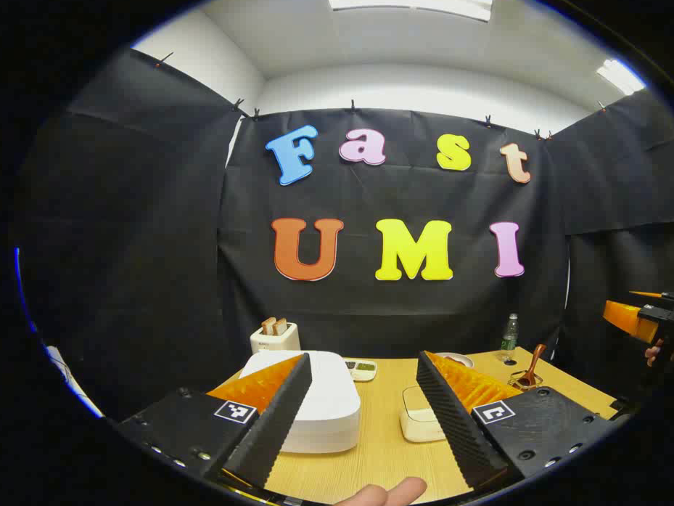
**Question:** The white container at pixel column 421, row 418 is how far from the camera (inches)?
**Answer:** 15.0

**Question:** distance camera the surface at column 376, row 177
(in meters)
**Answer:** 0.921

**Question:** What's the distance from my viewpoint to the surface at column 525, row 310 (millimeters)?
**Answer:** 770

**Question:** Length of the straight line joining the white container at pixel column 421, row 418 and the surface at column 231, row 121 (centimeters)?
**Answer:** 148.2

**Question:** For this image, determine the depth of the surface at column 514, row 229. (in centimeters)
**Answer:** 79.5

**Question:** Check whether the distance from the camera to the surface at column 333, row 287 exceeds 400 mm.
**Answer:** Yep

